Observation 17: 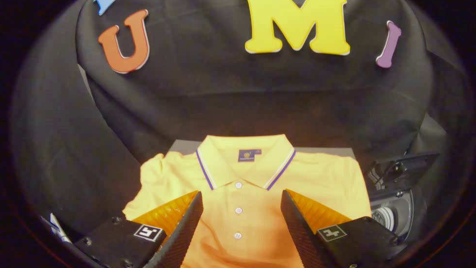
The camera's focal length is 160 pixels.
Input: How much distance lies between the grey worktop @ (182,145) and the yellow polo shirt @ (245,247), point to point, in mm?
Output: Around 291 millimeters.
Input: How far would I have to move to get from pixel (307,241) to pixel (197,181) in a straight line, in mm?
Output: Around 245 millimeters.
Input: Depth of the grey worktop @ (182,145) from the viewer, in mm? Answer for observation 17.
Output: Around 375 millimeters.
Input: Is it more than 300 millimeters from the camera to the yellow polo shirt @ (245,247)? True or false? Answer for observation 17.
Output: False.
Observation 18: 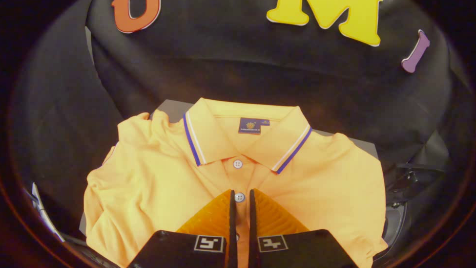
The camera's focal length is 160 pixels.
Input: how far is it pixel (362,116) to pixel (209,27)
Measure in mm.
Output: Around 828 millimeters.
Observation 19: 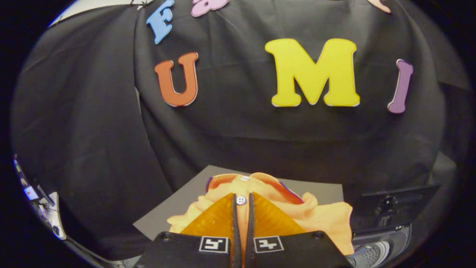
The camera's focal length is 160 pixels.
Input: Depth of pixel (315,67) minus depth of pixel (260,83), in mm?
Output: Around -120 millimeters.
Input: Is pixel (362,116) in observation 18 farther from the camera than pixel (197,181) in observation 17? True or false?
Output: True.
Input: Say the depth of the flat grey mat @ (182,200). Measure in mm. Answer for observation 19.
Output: Around 350 millimeters.
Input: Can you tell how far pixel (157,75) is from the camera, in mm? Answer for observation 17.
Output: Around 623 millimeters.
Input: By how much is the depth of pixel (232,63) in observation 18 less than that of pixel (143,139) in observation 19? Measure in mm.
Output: 363 millimeters.
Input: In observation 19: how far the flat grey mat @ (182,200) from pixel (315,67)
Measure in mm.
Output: Around 699 millimeters.
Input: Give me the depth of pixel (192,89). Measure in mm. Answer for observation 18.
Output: Around 718 millimeters.
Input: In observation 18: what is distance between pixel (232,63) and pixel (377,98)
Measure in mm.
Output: Around 692 millimeters.
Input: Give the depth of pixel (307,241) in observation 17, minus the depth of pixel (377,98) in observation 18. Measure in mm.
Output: -453 millimeters.
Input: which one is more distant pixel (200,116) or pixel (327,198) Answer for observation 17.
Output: Pixel (200,116).
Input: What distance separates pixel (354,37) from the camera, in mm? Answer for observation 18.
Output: Around 337 millimeters.
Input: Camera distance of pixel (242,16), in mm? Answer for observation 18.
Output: Around 397 millimeters.
